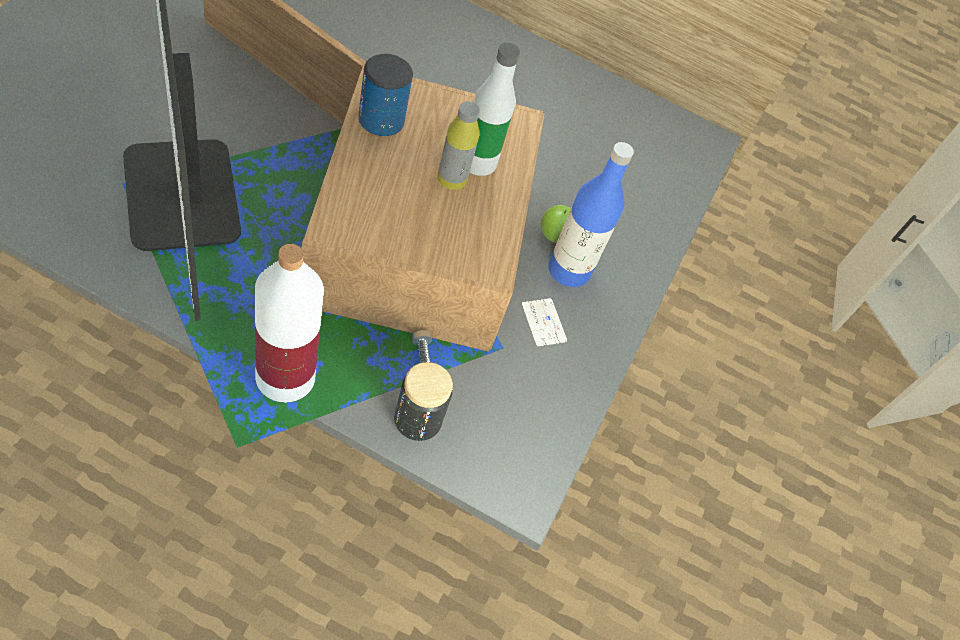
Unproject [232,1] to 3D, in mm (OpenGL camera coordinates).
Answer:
(-439, 564, -1726)

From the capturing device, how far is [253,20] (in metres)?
1.722

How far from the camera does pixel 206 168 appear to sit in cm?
162.8

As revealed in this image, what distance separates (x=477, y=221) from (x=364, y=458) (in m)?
1.079

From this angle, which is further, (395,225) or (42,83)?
(42,83)

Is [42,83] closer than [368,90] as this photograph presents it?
No

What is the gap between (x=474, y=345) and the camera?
154.2cm

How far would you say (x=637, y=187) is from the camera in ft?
5.926

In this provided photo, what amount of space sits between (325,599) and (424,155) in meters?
1.141

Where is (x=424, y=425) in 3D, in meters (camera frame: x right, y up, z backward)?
(-0.080, -0.151, -1.396)

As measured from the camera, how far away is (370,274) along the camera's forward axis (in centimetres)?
143.1

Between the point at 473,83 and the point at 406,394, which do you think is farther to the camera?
the point at 473,83

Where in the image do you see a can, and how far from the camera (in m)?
(385, 94), 1.455 m

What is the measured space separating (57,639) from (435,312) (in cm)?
120.7

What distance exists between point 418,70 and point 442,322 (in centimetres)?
60.4

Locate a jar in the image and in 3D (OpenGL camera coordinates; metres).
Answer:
(423, 401), at (-0.078, -0.113, -1.345)

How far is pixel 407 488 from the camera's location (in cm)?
237.7

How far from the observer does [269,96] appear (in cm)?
175.6

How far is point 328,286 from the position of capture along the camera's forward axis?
4.834 feet
